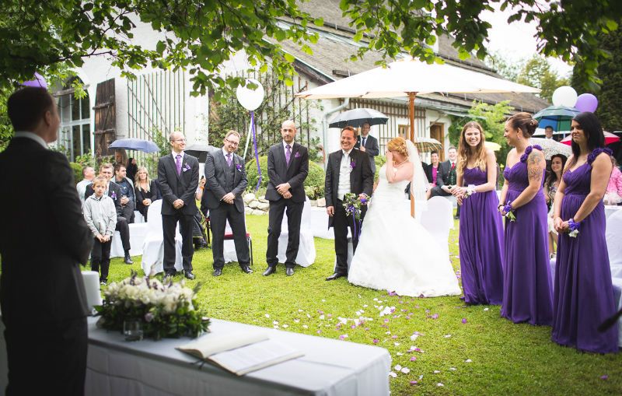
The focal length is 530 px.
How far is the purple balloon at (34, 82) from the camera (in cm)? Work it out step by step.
Opposite edges: (21, 84), (47, 86)
True size ≈ 34.9 cm
Size in pixels = sqrt((47 - 21)^2 + (86 - 84)^2) = 26 px
Depth = focal length * true size / size in pixels = 530 * 34.9 / 26 = 711.4 cm
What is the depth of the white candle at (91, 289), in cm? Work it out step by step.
Opposite edges: (86, 270), (93, 311)
True size ≈ 24.4 cm
Size in pixels = sqrt((93 - 86)^2 + (311 - 270)^2) = 42 px
Depth = focal length * true size / size in pixels = 530 * 24.4 / 42 = 307.9 cm
